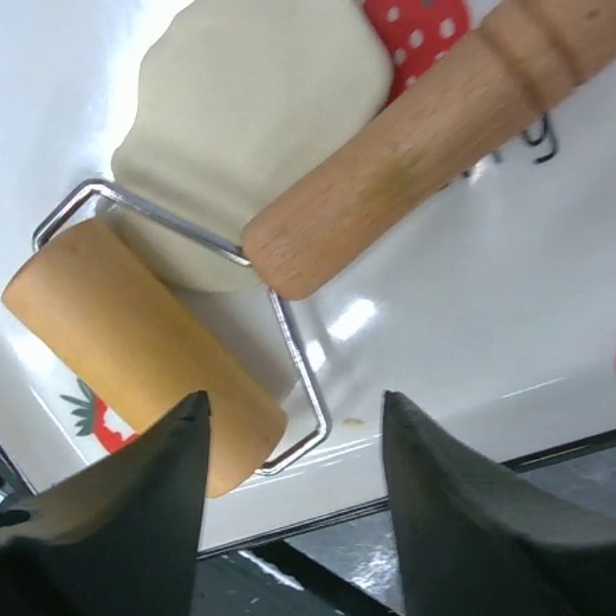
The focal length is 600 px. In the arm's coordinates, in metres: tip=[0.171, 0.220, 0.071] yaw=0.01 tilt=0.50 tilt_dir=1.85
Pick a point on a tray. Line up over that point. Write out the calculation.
Tray: at (561, 292)
Where the gripper would land: (327, 309)
Gap right in the picture ≈ 0.077 m
Gap up in the picture ≈ 0.010 m
Picture right, in the arm's axes = (cos(yaw), sin(yaw)) = (cos(0.01), sin(0.01)) = (1.000, 0.010)
Picture up, in the arm's axes = (-sin(yaw), cos(yaw)) = (-0.010, 1.000)
Move = gap right × picture right + gap up × picture up = 0.077 × (1.000, 0.010) + 0.010 × (-0.010, 1.000) = (0.077, 0.011) m
Target = tip + move = (0.171, 0.220) + (0.077, 0.011) = (0.248, 0.231) m
Distance to move = √(0.077² + 0.011²) = 0.078 m
Lined up already (within 0.02 m)? 0.078 ≥ 0.02, so no
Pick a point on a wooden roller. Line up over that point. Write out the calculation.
Wooden roller: at (544, 42)
Where the gripper would land: (327, 309)
Gap right in the picture ≈ 0.055 m
Gap up in the picture ≈ 0.082 m
Picture right, in the arm's axes = (cos(yaw), sin(yaw)) = (cos(0.01), sin(0.01)) = (1.000, 0.010)
Picture up, in the arm's axes = (-sin(yaw), cos(yaw)) = (-0.010, 1.000)
Move = gap right × picture right + gap up × picture up = 0.055 × (1.000, 0.010) + 0.082 × (-0.010, 1.000) = (0.054, 0.083) m
Target = tip + move = (0.171, 0.220) + (0.054, 0.083) = (0.225, 0.303) m
Distance to move = √(0.054² + 0.083²) = 0.099 m
Lined up already (within 0.02 m)? 0.099 ≥ 0.02, so no
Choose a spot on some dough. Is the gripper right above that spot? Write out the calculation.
Dough: at (267, 70)
Where the gripper would land: (327, 309)
Gap right in the picture ≈ -0.018 m
Gap up in the picture ≈ 0.077 m
Picture right, in the arm's axes = (cos(yaw), sin(yaw)) = (cos(0.01), sin(0.01)) = (1.000, 0.010)
Picture up, in the arm's axes = (-sin(yaw), cos(yaw)) = (-0.010, 1.000)
Move = gap right × picture right + gap up × picture up = -0.018 × (1.000, 0.010) + 0.077 × (-0.010, 1.000) = (-0.019, 0.077) m
Target = tip + move = (0.171, 0.220) + (-0.019, 0.077) = (0.152, 0.297) m
Distance to move = √((-0.019)² + 0.077²) = 0.079 m
Lined up (within 0.02 m)? 0.079 ≥ 0.02, so no
